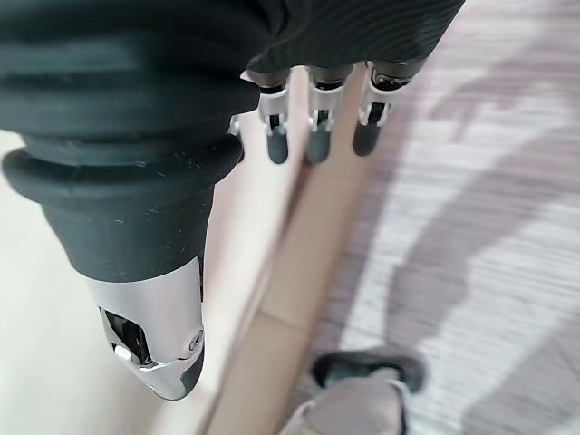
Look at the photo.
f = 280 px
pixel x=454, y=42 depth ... 70.2 centimetres.
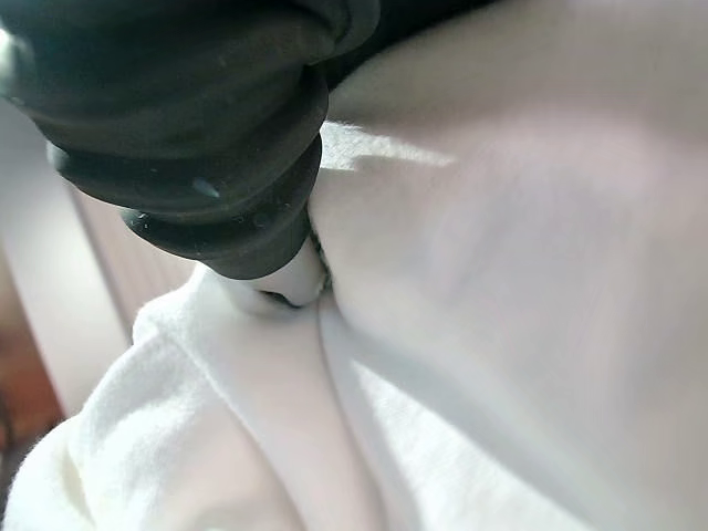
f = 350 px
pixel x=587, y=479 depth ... 8.2 centimetres.
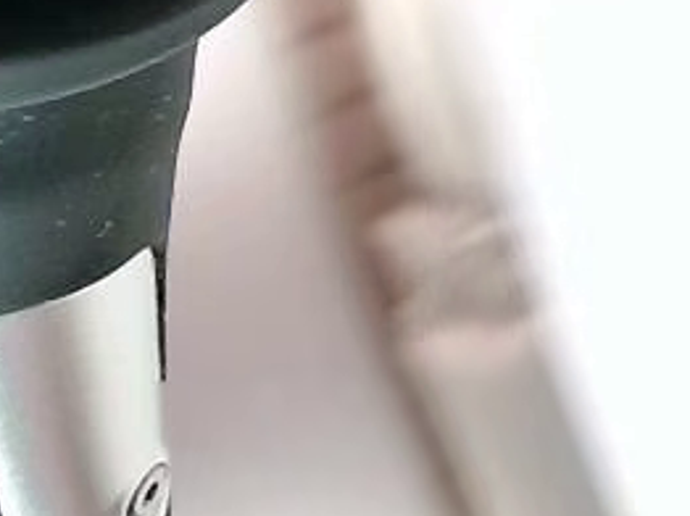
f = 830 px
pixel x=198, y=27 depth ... 6.1 centimetres.
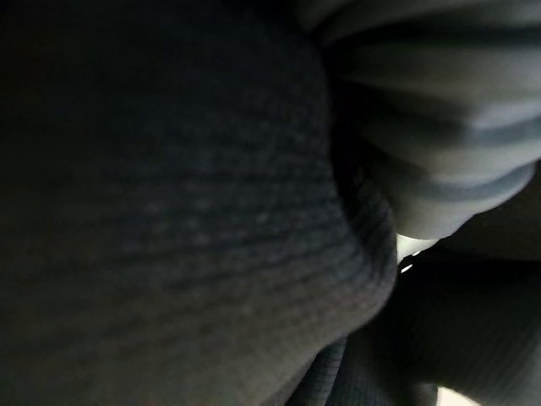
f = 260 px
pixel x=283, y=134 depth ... 6.4 centimetres.
